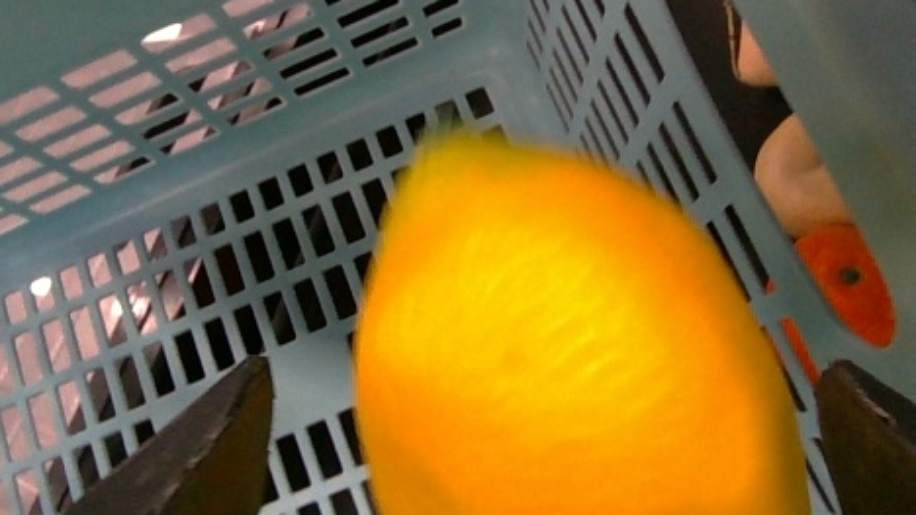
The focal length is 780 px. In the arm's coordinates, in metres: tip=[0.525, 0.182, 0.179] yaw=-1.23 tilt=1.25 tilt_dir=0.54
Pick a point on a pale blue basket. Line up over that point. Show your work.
Pale blue basket: at (145, 30)
Spot straight below the gripper: (537, 387)
Offset right in the picture: about -0.131 m
Offset up in the picture: about 0.152 m
Picture right, in the arm's axes = (cos(yaw), sin(yaw)) = (cos(-1.23), sin(-1.23)) = (0.334, -0.942)
Picture up, in the arm's axes = (-sin(yaw), cos(yaw)) = (0.942, 0.334)
Move = offset right * picture right + offset up * picture up = -0.131 * (0.334, -0.942) + 0.152 * (0.942, 0.334) = (0.099, 0.174) m
Target = tip + move = (0.525, 0.182) + (0.099, 0.174) = (0.624, 0.356) m
Distance to move = sqrt(0.099^2 + 0.174^2) = 0.200 m
Lined up already (within 0.02 m)? 0.200 >= 0.02, so no
